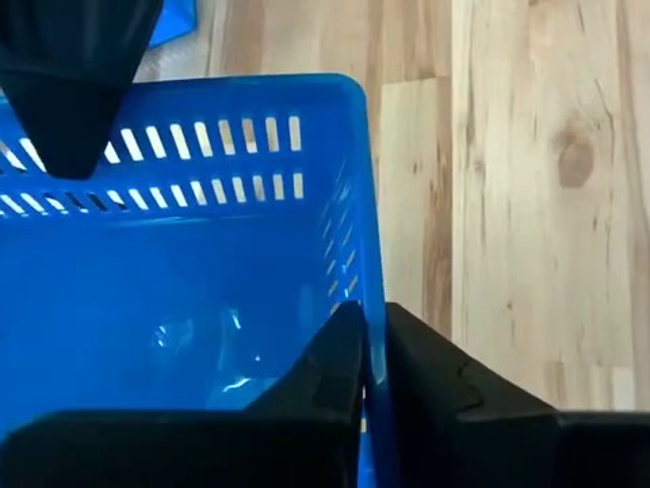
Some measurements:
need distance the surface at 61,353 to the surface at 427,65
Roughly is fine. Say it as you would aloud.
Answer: twenty-five centimetres
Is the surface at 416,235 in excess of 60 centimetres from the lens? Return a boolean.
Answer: false
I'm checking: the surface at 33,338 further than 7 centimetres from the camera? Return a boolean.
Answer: true
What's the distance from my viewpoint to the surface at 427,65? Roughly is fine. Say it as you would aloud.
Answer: twenty-seven centimetres
